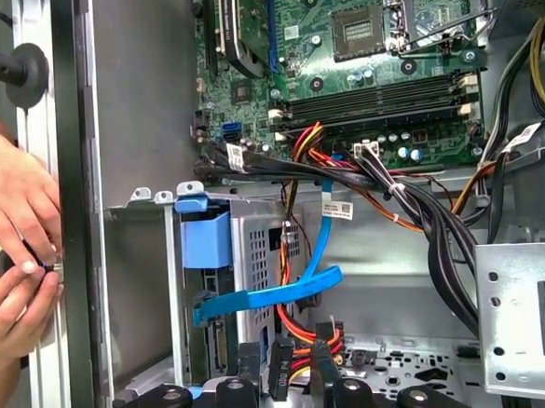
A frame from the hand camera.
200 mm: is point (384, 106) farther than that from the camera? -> yep
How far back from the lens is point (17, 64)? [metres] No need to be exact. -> Depth: 0.45 m.
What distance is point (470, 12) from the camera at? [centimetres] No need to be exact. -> 26 cm from the camera.
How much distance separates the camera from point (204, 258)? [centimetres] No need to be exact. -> Roughly 20 cm from the viewpoint.
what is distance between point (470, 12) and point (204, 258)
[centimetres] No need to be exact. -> roughly 25 cm
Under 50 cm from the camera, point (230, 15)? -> yep
